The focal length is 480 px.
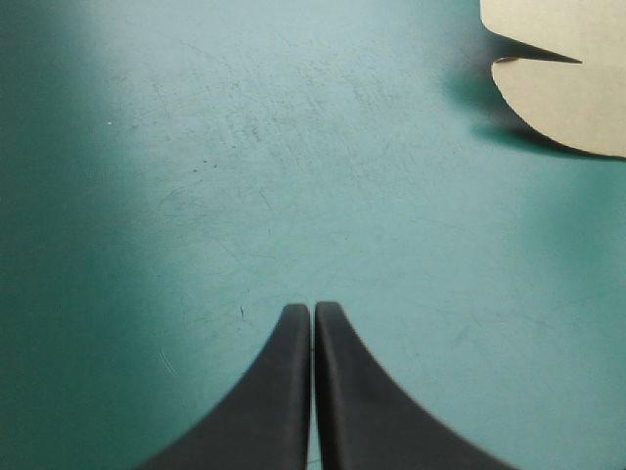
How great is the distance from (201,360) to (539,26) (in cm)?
42.2

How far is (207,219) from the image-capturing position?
37.3 centimetres

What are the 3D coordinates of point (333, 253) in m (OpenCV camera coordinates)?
(0.018, 0.031, 0.357)

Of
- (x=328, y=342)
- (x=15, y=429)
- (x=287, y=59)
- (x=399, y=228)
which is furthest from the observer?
(x=287, y=59)

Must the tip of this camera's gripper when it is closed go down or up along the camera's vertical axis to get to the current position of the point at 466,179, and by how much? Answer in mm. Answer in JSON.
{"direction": "up", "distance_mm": 58}

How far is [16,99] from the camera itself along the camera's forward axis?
457 mm

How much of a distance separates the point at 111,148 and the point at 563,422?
389 millimetres

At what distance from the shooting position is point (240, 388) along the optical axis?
0.262ft

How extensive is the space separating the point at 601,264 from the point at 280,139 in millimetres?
274

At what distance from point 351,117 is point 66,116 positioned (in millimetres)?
263

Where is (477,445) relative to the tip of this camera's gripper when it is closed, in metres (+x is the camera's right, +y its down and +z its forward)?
(0.093, 0.100, 0.154)

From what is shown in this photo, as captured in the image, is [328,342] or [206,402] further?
[206,402]

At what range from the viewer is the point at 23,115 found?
0.443 meters

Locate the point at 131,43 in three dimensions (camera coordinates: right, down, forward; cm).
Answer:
(-19.3, -18.2, 53.1)

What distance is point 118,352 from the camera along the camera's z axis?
300 mm

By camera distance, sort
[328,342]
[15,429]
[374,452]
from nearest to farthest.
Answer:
[374,452] → [328,342] → [15,429]

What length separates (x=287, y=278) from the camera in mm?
340

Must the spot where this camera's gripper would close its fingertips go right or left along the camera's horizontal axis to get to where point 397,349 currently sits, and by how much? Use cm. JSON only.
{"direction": "right", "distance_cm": 5.5}

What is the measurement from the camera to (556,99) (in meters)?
0.449

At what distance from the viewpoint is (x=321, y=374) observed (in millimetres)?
97

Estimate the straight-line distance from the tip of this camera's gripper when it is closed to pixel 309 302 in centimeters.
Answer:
21.1

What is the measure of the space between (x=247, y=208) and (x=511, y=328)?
207 mm

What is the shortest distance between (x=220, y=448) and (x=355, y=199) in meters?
0.337

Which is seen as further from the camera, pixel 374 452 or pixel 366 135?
pixel 366 135

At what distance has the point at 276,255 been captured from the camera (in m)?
0.353

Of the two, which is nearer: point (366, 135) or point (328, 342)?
point (328, 342)

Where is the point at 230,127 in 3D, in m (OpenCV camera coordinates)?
(-0.073, -0.077, 0.447)
